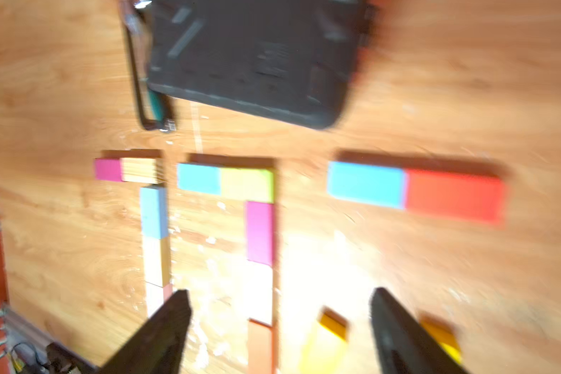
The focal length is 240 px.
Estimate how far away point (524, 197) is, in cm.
17.1
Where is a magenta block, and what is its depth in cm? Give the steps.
Pixel: (258, 211)
Edge pixels: (259, 202), (259, 263)
Apparent size = 263 − 202 = 61 px
Actual size ≈ 5.9 cm
Distance from the camera = focal length × actual size ÷ apparent size = 240 × 5.9 ÷ 61 = 23.2 cm
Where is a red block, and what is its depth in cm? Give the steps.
Pixel: (463, 196)
Edge pixels: (451, 217), (456, 173)
Apparent size = √((456 − 451)² + (217 − 173)²) = 44 px
Actual size ≈ 3.0 cm
Distance from the camera = focal length × actual size ÷ apparent size = 240 × 3.0 ÷ 44 = 16.4 cm
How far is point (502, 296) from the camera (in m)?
0.181
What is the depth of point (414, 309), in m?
0.206
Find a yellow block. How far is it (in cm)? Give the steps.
Pixel: (247, 185)
Edge pixels: (246, 200), (247, 169)
Apparent size = √((247 − 246)² + (200 − 169)²) = 31 px
Actual size ≈ 3.0 cm
Distance from the camera = focal length × actual size ÷ apparent size = 240 × 3.0 ÷ 31 = 23.2 cm
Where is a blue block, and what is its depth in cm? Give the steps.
Pixel: (372, 185)
Edge pixels: (365, 203), (369, 165)
Apparent size = √((369 − 365)² + (203 − 165)²) = 38 px
Actual size ≈ 3.0 cm
Distance from the camera = focal length × actual size ÷ apparent size = 240 × 3.0 ÷ 38 = 18.9 cm
